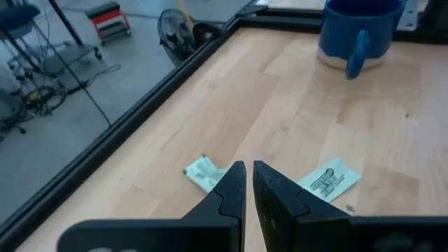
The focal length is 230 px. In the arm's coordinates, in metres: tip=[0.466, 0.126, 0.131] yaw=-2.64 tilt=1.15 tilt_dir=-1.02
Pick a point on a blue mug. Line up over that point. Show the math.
Blue mug: at (360, 24)
Where the gripper would land: below the image
Offset right in the image ≈ 0.166 m
Offset up in the image ≈ 0.244 m
Image right, in the arm's axes = (cos(yaw), sin(yaw)) = (cos(-2.64), sin(-2.64)) = (-0.877, -0.481)
Image up, in the arm's axes = (-sin(yaw), cos(yaw)) = (0.481, -0.877)
Move = offset right × image right + offset up × image up = 0.166 × (-0.877, -0.481) + 0.244 × (0.481, -0.877) = (-0.028, -0.294) m
Target = tip + move = (0.466, 0.126) + (-0.028, -0.294) = (0.438, -0.168) m
Length of the move = √((-0.028)² + (-0.294)²) = 0.295 m
Lined up already (within 0.02 m)? 0.295 ≥ 0.02, so no
